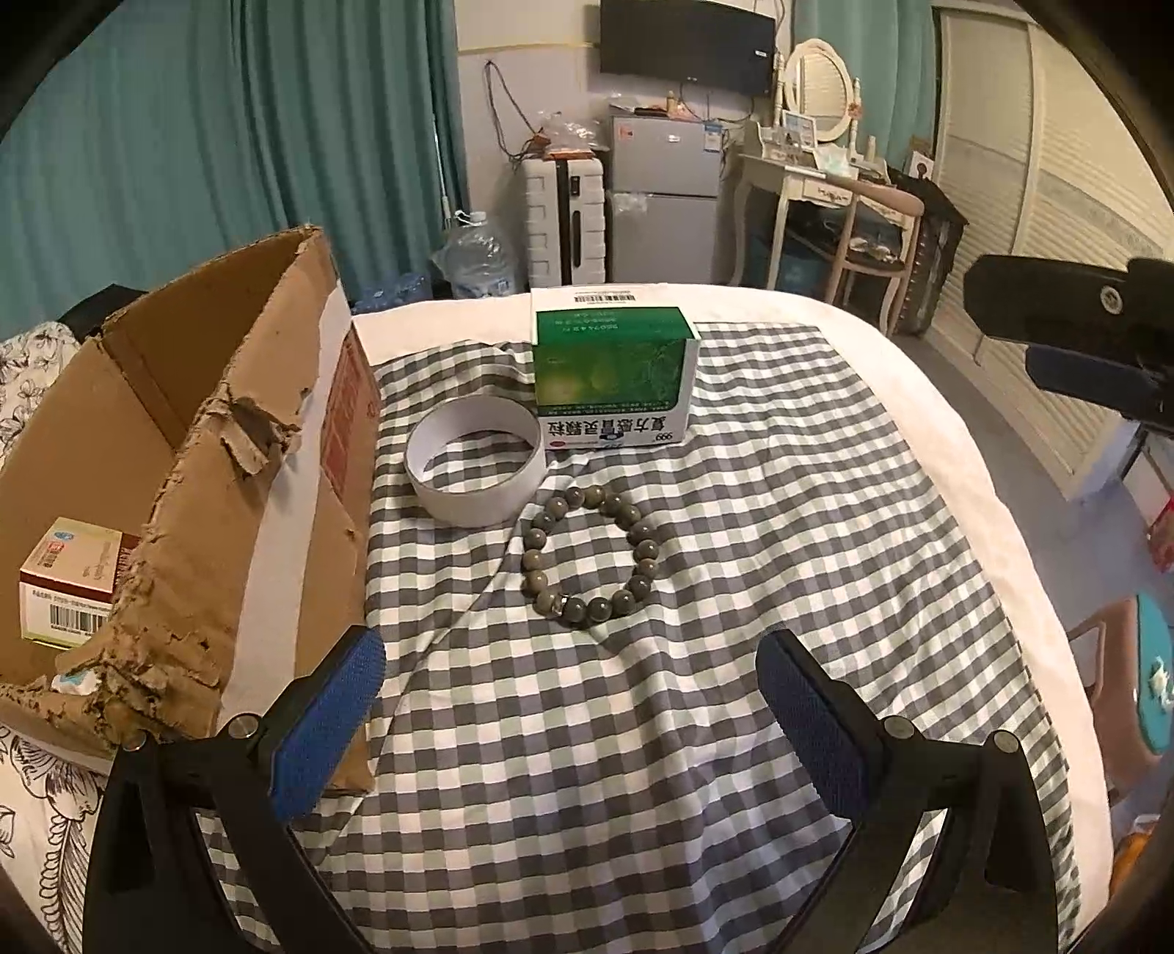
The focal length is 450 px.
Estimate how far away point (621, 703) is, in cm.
18.0
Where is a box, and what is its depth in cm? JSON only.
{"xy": [613, 349], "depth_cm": 21.9}
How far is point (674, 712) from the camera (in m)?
0.17
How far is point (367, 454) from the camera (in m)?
0.25
